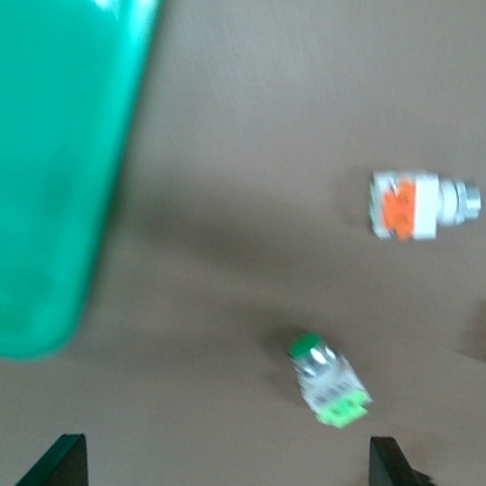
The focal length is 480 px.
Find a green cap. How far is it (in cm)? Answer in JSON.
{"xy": [300, 347], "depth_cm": 33.0}
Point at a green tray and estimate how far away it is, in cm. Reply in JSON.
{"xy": [3, 69], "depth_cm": 27.1}
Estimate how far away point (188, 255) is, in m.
0.32
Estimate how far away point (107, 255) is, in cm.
31.0
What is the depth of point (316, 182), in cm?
30.7
